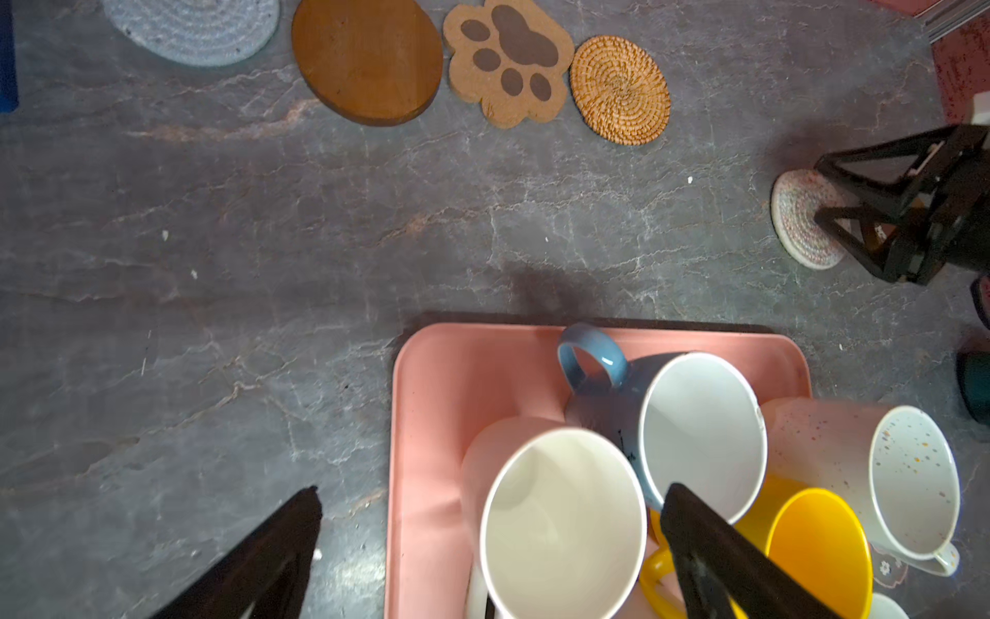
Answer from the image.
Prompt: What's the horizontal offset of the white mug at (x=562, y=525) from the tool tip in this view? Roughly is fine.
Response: 2 inches to the right

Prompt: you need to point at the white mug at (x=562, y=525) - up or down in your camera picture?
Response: down

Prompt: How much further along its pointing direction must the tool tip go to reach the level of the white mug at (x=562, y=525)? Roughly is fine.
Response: approximately 3 inches

